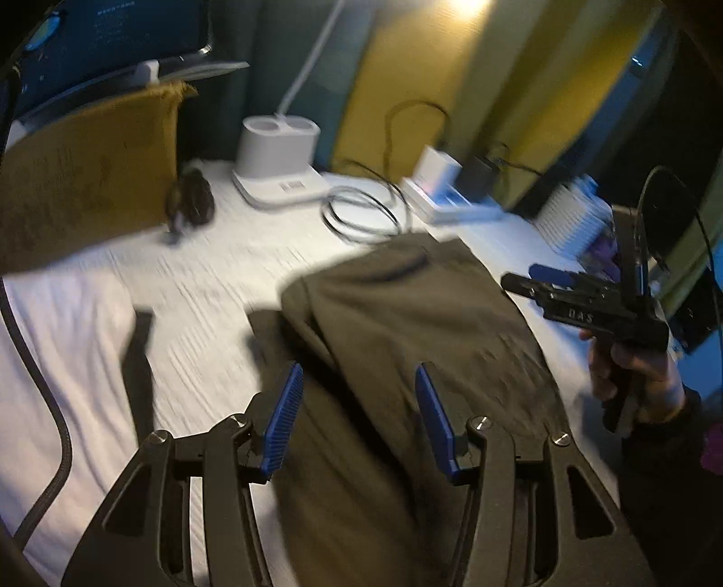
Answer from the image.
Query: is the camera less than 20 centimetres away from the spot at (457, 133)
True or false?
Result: false
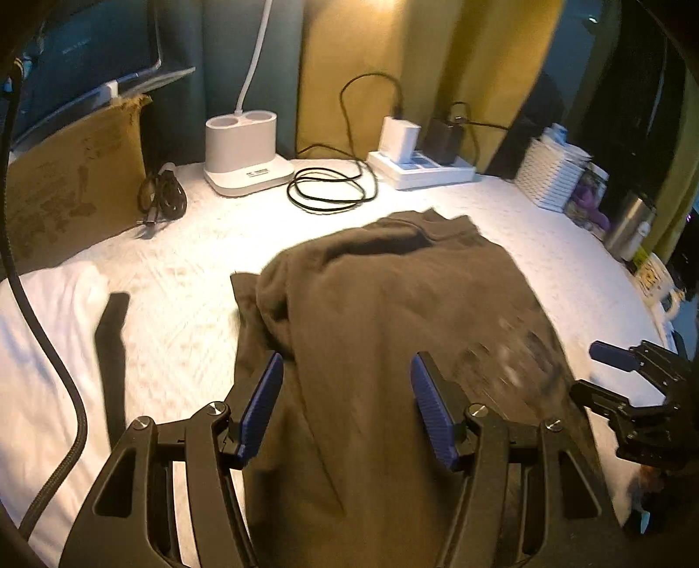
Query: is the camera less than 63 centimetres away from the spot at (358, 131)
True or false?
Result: true
